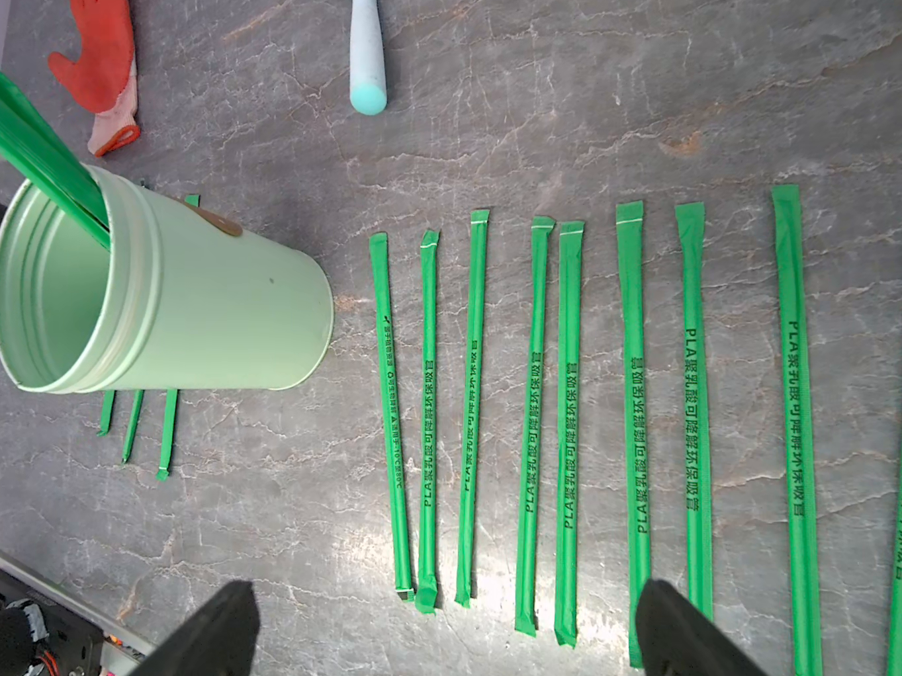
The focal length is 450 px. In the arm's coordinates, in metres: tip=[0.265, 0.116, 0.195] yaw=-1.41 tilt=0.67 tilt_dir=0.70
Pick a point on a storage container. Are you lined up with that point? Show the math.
Storage container: at (217, 314)
Going straight down, the gripper lands at: (559, 481)
Error right in the picture ~ -0.170 m
Error up in the picture ~ 0.085 m
Picture right, in the arm's axes = (cos(yaw), sin(yaw)) = (cos(-1.41), sin(-1.41)) = (0.160, -0.987)
Picture up, in the arm's axes = (-sin(yaw), cos(yaw)) = (0.987, 0.160)
Move = error right * picture right + error up * picture up = -0.170 * (0.160, -0.987) + 0.085 * (0.987, 0.160) = (0.057, 0.181) m
Target = tip + move = (0.265, 0.116) + (0.057, 0.181) = (0.322, 0.297) m
Distance to move = sqrt(0.057**2 + 0.181**2) = 0.190 m
Lined up (within 0.02 m)? 0.190 >= 0.02, so no
